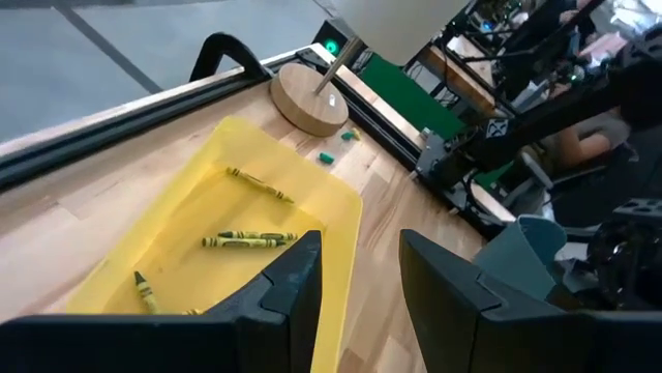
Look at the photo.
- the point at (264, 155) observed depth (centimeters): 41.0
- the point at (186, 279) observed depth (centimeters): 30.1
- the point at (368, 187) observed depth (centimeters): 55.4
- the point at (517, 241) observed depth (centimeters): 48.9
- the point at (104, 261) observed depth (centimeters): 26.6
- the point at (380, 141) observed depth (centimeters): 66.3
